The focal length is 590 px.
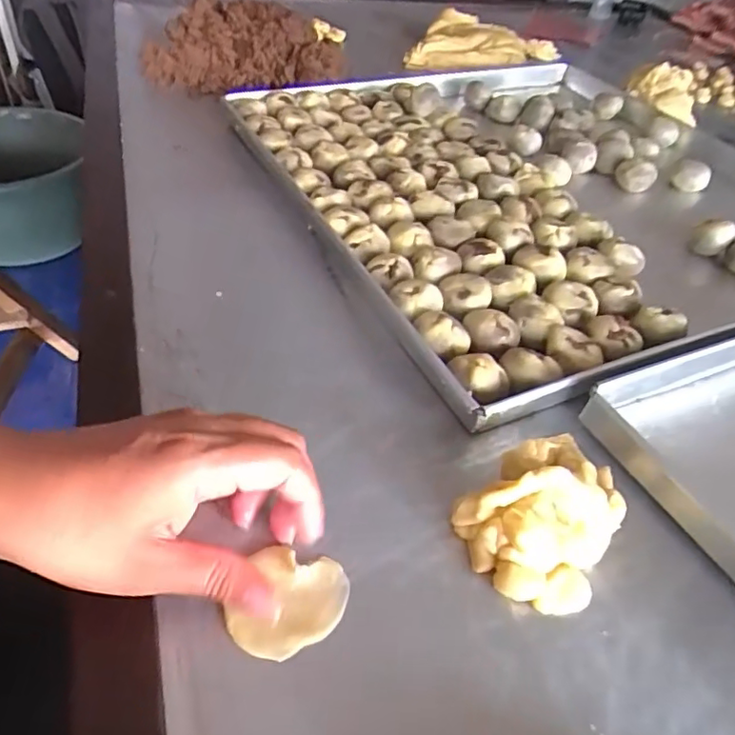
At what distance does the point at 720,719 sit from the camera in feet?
0.85

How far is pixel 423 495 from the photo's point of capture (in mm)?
332

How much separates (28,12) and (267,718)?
8.176ft

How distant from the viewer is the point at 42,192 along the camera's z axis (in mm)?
1451

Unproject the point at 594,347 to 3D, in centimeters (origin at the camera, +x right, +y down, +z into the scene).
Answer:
(15.5, -1.3, 40.4)

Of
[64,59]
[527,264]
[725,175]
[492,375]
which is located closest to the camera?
[492,375]

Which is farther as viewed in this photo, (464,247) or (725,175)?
(725,175)

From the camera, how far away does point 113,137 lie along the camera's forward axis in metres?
0.60

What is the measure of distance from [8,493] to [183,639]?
98 mm

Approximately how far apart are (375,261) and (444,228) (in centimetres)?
7.8

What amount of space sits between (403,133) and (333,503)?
445 millimetres

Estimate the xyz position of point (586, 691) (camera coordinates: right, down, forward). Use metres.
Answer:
(0.098, 0.145, 0.265)

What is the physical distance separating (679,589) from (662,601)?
0.01 meters

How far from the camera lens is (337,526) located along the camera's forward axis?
1.016 ft

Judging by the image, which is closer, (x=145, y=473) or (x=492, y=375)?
(x=145, y=473)

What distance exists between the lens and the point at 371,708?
0.25m

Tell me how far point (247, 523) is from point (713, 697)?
9.15 inches

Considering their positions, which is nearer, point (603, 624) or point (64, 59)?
point (603, 624)

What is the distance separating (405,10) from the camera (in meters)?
1.08

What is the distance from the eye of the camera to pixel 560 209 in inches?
20.99

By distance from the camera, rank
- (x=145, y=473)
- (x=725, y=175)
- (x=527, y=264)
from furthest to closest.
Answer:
(x=725, y=175)
(x=527, y=264)
(x=145, y=473)

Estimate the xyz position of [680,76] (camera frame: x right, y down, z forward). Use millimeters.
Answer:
(389, -362, 733)

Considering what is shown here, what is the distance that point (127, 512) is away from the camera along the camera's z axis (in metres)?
0.23
